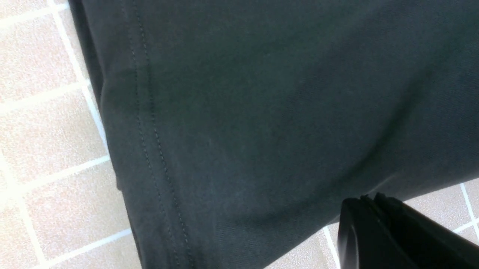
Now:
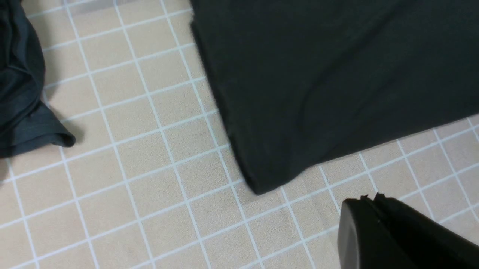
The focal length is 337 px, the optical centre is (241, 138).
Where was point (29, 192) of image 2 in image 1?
out of view
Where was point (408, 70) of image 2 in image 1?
out of view
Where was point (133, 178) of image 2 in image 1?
[62, 256]
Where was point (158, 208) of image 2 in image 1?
out of view
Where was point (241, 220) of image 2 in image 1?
out of view
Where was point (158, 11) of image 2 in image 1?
out of view
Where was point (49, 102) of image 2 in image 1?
out of view
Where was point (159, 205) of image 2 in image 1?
out of view
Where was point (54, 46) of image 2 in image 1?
out of view
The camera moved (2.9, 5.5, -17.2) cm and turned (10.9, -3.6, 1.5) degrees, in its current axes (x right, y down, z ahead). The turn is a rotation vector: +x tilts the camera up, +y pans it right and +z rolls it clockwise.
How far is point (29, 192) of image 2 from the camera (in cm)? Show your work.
Match in image 1: out of view, so can't triangulate
Depth by eye ≈ 32.1 cm
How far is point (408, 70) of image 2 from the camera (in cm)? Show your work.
Match in image 1: out of view, so can't triangulate
Depth by eye ≈ 39.0 cm
